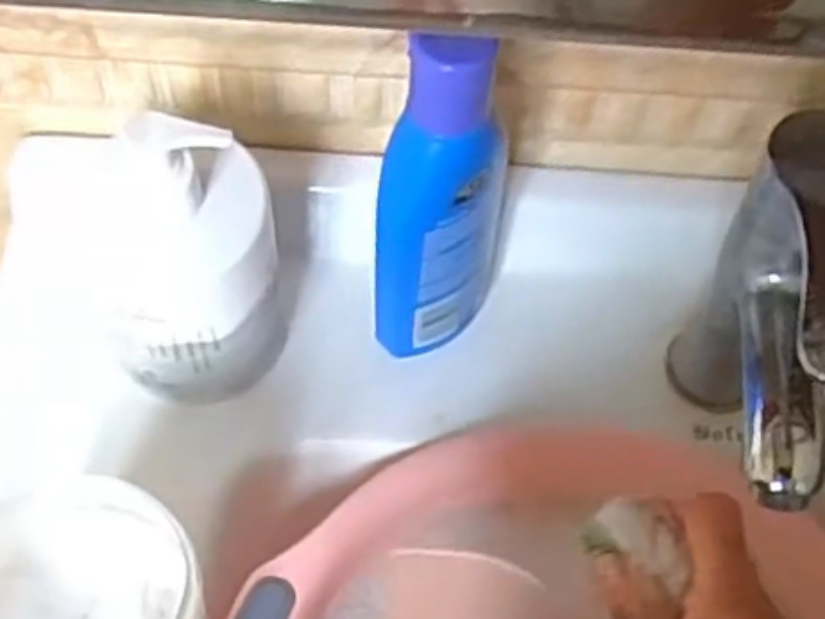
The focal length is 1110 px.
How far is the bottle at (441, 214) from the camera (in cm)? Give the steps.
Endpoints: (457, 36), (424, 353)
Physical span ~ 13.7 cm
Apparent span = sqrt((457 - 424)**2 + (353 - 36)**2) = 319 px
Depth = focal length * physical span / apparent span = 1110 * 13.7 / 319 = 47.7 cm
